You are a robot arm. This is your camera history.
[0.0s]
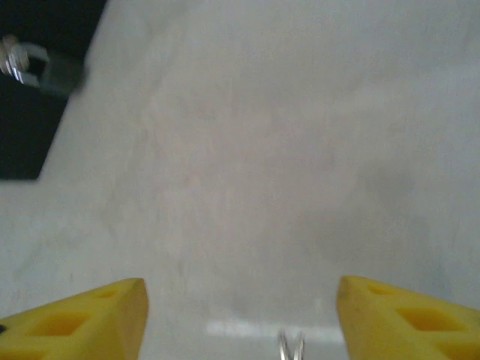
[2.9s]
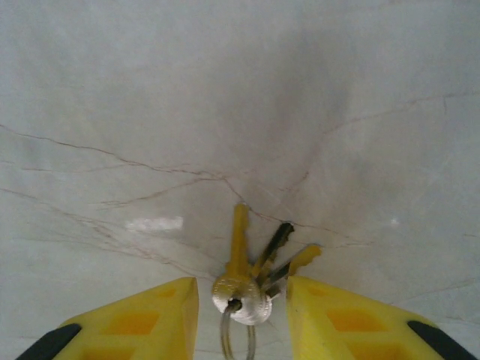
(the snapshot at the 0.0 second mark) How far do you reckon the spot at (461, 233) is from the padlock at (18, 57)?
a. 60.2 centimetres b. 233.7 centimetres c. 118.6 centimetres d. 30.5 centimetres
d
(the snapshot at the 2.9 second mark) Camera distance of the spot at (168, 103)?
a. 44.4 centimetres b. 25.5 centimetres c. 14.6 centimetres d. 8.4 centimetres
d
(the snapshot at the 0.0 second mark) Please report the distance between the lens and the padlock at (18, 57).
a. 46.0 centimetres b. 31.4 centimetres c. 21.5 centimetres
c
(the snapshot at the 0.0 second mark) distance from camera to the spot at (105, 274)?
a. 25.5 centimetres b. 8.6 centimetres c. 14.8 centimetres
a
